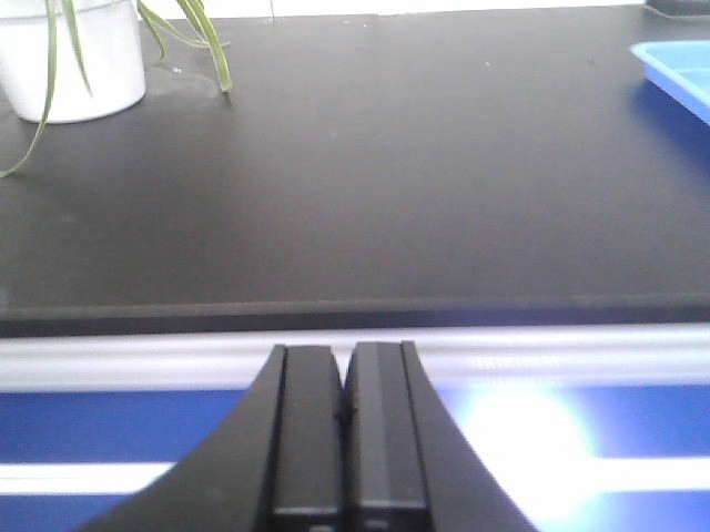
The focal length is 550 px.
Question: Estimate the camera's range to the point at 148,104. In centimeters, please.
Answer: 59.8

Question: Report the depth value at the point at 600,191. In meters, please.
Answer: 0.423

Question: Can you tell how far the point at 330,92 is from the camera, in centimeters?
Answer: 62.3

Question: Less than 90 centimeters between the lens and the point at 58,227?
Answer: yep

